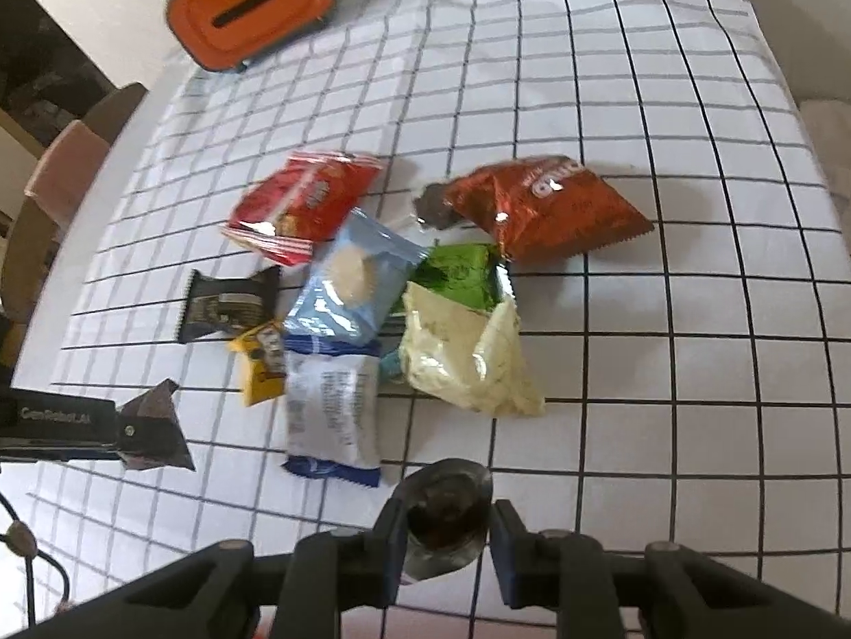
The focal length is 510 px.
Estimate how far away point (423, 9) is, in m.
0.439
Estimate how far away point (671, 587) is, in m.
0.073
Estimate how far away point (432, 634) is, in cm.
24.4
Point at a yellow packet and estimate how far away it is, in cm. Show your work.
Position in the image: (458, 353)
Edge pixels: (401, 341), (524, 358)
Size in pixels = sqrt((524 - 401)**2 + (358 - 341)**2) = 124 px
Real size ~ 6.2 cm
Distance from the camera = focal length * real size / size in pixels = 510 * 6.2 / 124 = 25.5 cm
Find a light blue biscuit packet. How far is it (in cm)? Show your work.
Position in the image: (358, 279)
Edge pixels: (320, 336), (388, 229)
Size in pixels = sqrt((388 - 320)**2 + (336 - 229)**2) = 127 px
Real size ~ 7.5 cm
Distance from the camera = focal length * real size / size in pixels = 510 * 7.5 / 127 = 30.1 cm
